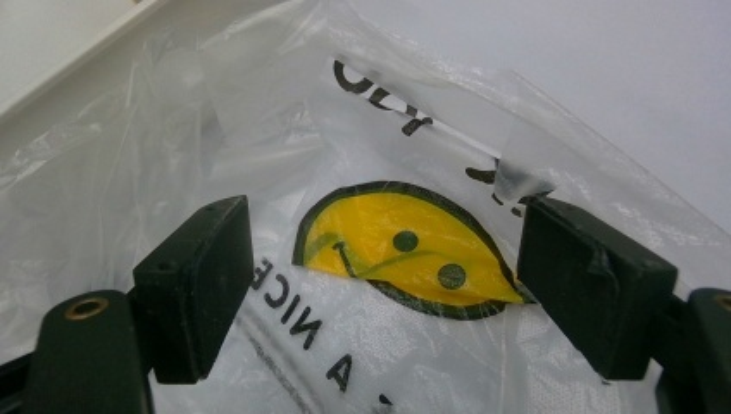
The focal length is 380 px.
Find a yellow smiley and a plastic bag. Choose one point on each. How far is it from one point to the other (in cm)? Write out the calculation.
Yellow smiley: pixel (387, 235), depth ~ 18.0 cm
Plastic bag: pixel (297, 111), depth ~ 20.4 cm
Difference across the image ~ 8.1 cm
Depth difference = 20.4 - 18.0 = 2.4 cm
Distance = sqrt(difference across the image**2 + depth difference**2) = sqrt(8.1**2 + 2.4**2) = 8.4 cm
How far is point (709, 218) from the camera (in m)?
0.16
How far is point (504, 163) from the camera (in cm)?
13.6
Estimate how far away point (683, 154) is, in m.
0.17
